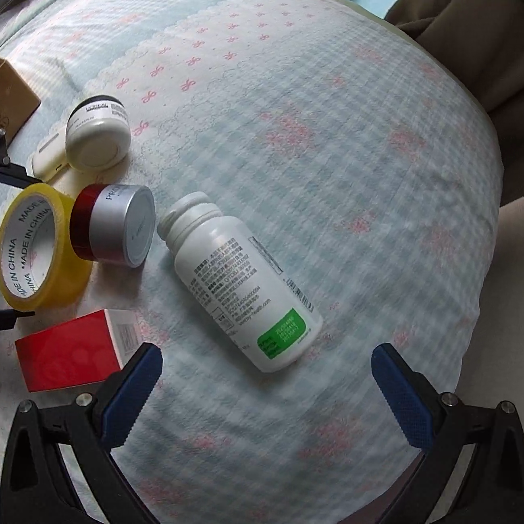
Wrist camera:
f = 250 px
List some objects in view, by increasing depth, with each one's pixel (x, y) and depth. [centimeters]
1. red box: [87, 349]; 11.4 cm
2. white jar: [98, 134]; 11.8 cm
3. white pill bottle: [229, 272]; 11.8 cm

